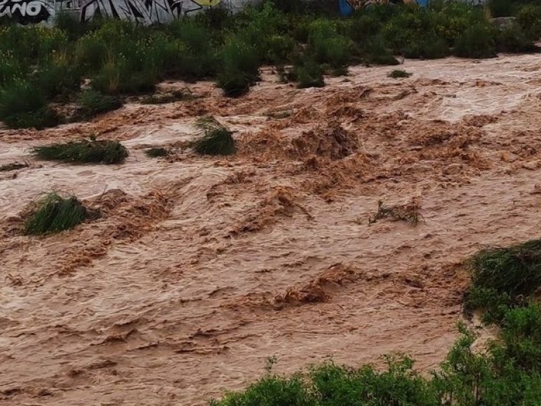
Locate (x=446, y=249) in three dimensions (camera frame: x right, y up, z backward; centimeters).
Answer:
(153, -40, -964)

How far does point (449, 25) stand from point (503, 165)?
9.42 metres

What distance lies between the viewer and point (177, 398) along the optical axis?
720 centimetres

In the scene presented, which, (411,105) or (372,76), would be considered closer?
(411,105)

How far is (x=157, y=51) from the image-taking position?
19.2 metres

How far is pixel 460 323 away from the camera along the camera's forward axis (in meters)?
7.28

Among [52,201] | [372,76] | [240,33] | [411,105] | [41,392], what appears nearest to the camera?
[41,392]

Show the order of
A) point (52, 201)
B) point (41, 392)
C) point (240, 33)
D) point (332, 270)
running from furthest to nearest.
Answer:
point (240, 33) > point (52, 201) > point (332, 270) > point (41, 392)

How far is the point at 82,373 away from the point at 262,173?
486 centimetres

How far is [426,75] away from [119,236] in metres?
8.40

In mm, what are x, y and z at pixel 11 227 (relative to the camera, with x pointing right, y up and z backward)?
(-2527, -246, -10975)

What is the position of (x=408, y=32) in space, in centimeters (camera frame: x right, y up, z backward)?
(260, 322, -2102)

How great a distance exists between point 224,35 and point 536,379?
1652cm

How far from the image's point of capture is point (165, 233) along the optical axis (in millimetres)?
10556

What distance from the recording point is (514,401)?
5.94 metres

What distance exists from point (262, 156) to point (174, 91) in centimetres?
487

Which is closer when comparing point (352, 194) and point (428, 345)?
point (428, 345)

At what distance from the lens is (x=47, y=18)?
25208 millimetres

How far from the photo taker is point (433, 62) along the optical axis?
19.3 metres

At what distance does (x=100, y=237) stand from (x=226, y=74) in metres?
7.80

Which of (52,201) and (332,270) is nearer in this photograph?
(332,270)

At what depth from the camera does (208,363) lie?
773 centimetres

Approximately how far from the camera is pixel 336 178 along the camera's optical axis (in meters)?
11.9
